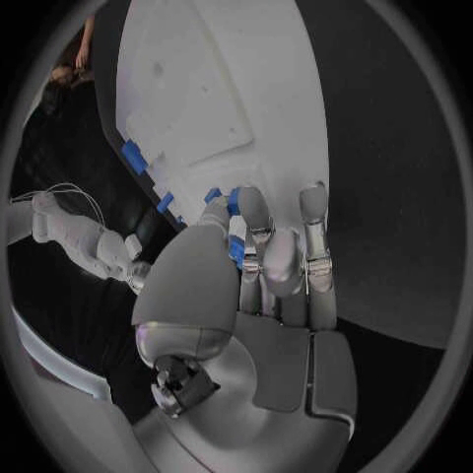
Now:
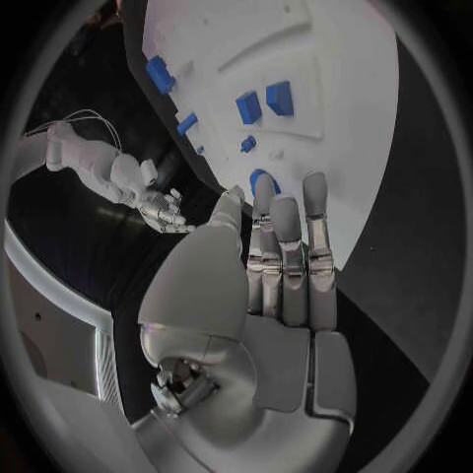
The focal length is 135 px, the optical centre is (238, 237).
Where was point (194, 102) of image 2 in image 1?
[169, 184]
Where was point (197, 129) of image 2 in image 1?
[175, 204]
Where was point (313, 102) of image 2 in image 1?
[267, 195]
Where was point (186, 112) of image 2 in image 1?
[164, 191]
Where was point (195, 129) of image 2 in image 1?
[174, 204]
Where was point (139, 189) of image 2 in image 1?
[126, 264]
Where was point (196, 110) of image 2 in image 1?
[172, 190]
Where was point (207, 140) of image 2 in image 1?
[185, 212]
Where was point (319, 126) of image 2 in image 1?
[274, 210]
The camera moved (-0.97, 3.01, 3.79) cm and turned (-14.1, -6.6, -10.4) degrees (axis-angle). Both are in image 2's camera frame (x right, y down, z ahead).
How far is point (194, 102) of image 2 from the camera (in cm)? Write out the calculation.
Match in image 1: (169, 184)
Lens distortion: too large to triangulate
Depth by eye ≈ 19.4 cm
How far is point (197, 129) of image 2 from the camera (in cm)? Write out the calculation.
Match in image 1: (175, 204)
Lens distortion: too large to triangulate
Depth by eye ≈ 26.0 cm
